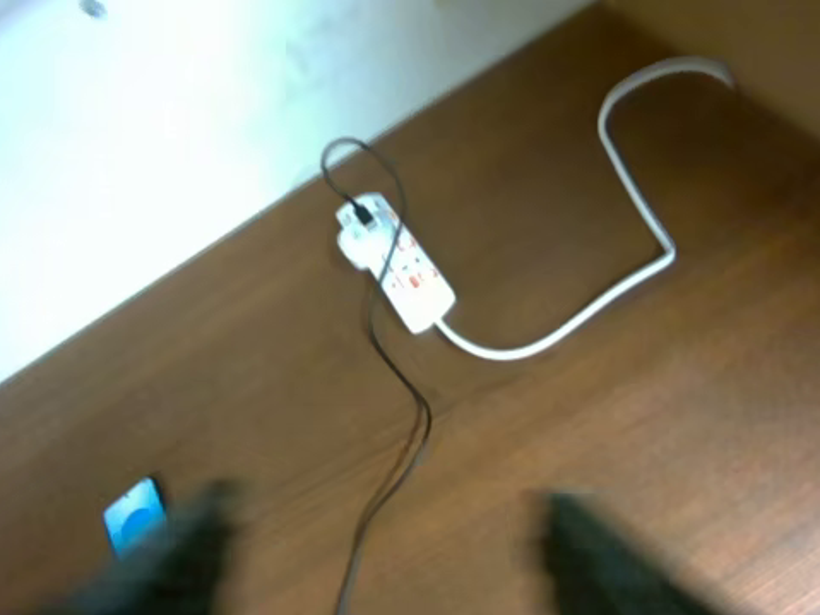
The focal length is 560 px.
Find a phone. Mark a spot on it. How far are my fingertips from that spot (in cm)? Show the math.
Where the fingertips would meet: pixel (389, 511), depth ≈ 9.5 cm
Phone: pixel (134, 514), depth ≈ 63.8 cm
Forward = object depth - fingertip depth = 63.8 - 9.5 = 54.3 cm
Right of the fingertips ≈ -29.6 cm
Down from the fingertips ≈ 20.4 cm
Distance = √(forward² + right² + down²) = √(54.3² + (-29.6)² + 20.4²) = 65.1 cm
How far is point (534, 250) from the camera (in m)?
0.646
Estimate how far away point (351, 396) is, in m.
0.632
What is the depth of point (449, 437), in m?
0.576
